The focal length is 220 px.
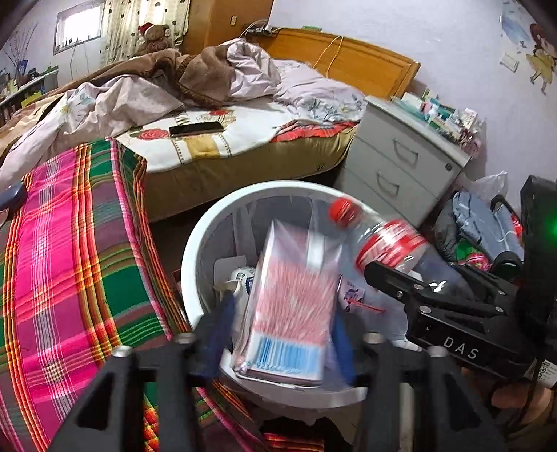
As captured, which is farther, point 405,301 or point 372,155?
point 372,155

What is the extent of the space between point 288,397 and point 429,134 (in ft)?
2.413

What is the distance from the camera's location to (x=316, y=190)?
27.2 centimetres

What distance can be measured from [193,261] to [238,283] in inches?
2.40

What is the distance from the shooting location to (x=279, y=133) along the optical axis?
2.129ft

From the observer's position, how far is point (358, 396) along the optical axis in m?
0.118

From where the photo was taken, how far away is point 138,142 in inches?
19.05

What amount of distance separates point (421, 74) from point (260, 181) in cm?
97.5

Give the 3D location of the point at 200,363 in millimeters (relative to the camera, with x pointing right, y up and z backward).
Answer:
(-27, -47, -64)

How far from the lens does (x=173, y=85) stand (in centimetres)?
60.0

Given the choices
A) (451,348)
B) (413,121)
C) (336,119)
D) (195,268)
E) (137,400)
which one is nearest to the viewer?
(137,400)

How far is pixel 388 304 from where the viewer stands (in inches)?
8.54

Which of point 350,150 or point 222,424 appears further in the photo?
point 350,150

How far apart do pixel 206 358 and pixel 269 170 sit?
2.063 feet

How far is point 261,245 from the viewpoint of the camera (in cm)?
30.2

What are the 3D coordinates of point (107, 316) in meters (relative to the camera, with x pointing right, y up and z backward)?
(-0.134, -0.068, -0.126)

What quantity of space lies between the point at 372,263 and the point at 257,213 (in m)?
0.155

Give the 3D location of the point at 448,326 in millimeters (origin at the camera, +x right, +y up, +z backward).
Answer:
(80, -46, -75)

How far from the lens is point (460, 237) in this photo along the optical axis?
375 mm

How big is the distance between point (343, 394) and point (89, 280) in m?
0.223

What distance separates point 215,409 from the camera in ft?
0.355

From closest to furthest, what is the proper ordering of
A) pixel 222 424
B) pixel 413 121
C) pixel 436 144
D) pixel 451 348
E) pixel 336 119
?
pixel 451 348 < pixel 222 424 < pixel 436 144 < pixel 413 121 < pixel 336 119

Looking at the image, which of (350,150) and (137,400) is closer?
(137,400)
